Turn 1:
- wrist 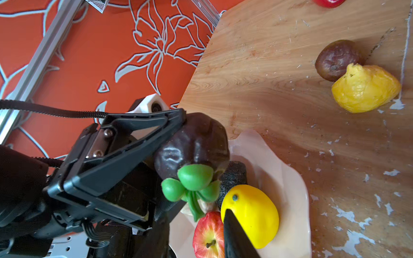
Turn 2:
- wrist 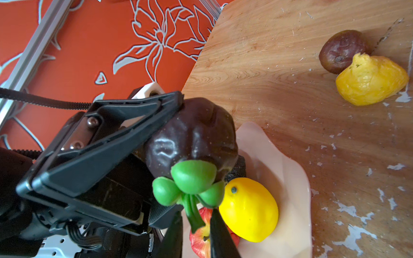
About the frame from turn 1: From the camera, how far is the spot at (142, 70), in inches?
About 23.7in.
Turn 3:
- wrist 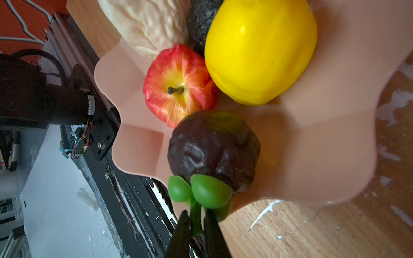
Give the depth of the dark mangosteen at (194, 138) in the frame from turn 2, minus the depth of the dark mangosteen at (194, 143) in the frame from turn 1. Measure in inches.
-0.9in.
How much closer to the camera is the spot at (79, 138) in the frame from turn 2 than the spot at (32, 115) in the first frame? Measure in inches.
13.9in.
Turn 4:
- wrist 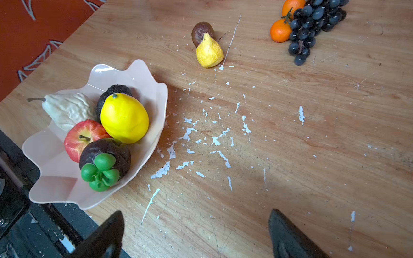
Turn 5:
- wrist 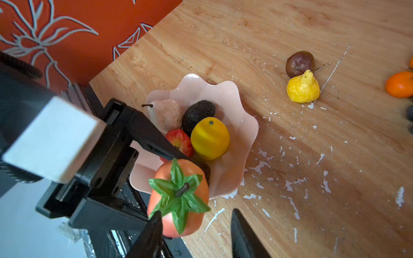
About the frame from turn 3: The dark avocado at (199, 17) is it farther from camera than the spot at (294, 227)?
No.
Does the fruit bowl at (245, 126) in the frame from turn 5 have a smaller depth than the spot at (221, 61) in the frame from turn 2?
Yes.
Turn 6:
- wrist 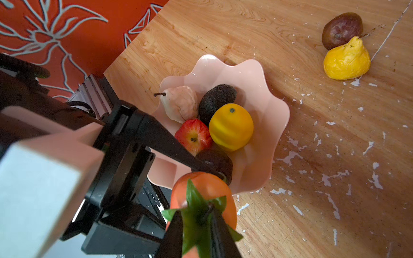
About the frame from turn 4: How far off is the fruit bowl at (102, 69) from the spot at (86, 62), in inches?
About 7.7in.
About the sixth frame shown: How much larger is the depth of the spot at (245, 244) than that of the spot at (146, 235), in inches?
About 5.3in.
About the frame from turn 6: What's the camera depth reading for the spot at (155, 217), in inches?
About 6.1in.
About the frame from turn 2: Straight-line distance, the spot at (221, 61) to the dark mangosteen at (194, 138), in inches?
About 18.8in.
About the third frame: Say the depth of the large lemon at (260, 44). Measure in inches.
About 3.3in.
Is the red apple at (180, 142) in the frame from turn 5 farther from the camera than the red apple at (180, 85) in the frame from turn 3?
Yes.
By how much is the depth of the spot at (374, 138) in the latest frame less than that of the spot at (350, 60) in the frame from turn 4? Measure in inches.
2.2in.
